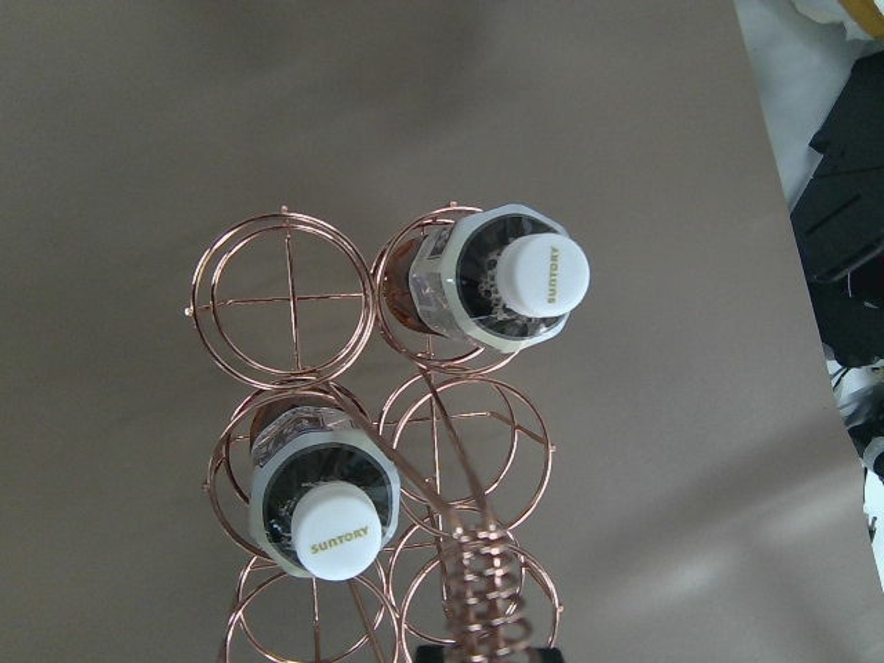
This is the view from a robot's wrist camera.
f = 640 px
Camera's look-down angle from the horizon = 76°
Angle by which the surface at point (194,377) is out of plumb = 90°
